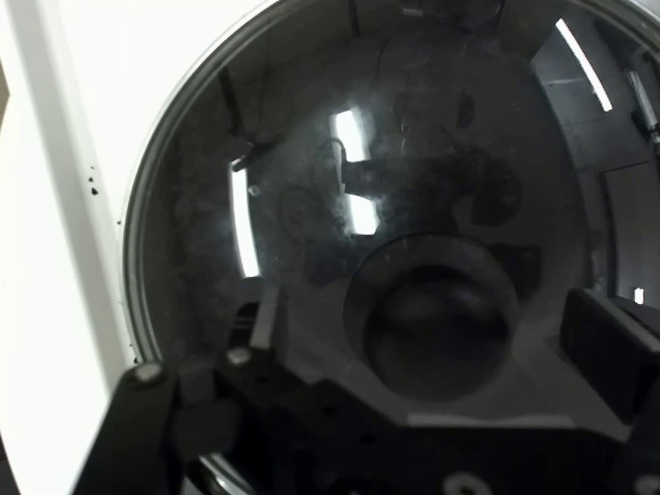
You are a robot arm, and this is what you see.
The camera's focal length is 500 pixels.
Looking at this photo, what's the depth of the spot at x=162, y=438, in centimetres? roughly 8.9 cm
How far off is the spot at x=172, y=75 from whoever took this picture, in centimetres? roughly 32.4 cm
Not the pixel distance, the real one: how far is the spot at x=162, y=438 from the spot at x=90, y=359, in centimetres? roughly 30.5 cm
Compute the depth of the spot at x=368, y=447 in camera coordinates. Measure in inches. roughly 3.2 in
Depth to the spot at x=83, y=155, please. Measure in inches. roughly 13.5 in
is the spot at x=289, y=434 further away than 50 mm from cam yes
